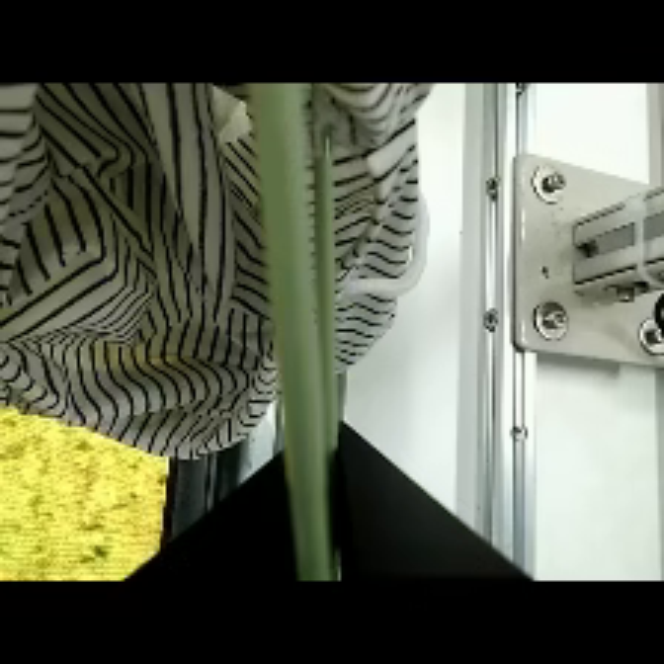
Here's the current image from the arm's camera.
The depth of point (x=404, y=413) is 13 inches.
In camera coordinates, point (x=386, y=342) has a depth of 13 inches.
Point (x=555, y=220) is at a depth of 14 inches.
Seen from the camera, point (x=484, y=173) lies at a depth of 14 inches.
